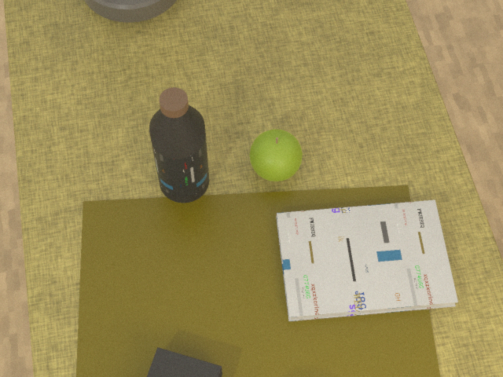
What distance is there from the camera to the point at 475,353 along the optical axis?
93.3 centimetres

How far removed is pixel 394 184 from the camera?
103.4 cm

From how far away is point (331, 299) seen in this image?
0.945 m

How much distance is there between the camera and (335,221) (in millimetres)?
992

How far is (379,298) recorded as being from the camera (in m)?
0.946

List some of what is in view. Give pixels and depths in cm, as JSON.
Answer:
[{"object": "book", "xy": [364, 261], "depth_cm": 96.7}]

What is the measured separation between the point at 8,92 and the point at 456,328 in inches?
53.77

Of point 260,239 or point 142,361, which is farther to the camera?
point 260,239

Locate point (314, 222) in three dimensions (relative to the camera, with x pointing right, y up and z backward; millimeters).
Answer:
(75, -40, -990)

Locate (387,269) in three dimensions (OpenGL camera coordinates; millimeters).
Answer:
(155, -92, -963)

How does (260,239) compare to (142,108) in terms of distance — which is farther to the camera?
(142,108)

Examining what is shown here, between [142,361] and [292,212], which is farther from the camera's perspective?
[292,212]

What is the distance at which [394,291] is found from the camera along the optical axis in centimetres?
95.0

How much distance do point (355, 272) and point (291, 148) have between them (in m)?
0.163

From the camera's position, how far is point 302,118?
1.079 meters

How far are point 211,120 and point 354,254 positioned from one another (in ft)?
0.849

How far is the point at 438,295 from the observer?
948 millimetres

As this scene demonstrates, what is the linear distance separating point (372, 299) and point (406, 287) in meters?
0.043
